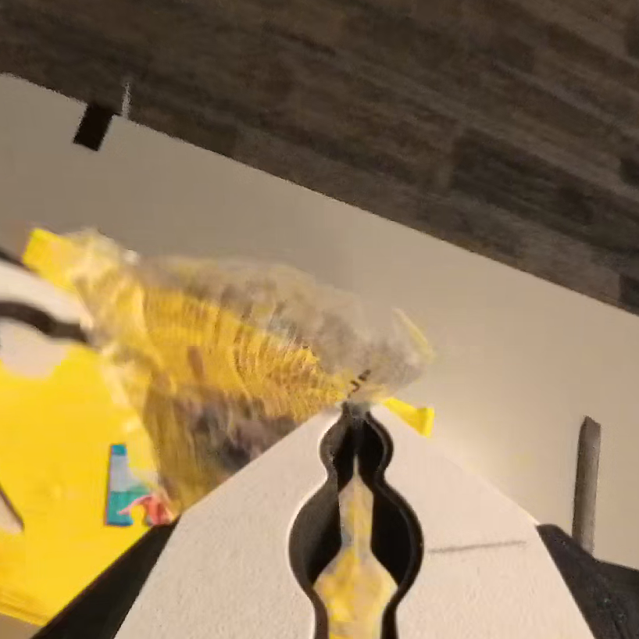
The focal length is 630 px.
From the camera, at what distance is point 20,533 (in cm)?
41.8

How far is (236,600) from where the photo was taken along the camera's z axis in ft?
0.25

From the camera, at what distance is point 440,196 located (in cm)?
158.4

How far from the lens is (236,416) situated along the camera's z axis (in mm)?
179

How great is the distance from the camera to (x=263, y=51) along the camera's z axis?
1.60m

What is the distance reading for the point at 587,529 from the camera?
1.770ft

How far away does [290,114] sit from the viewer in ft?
5.09
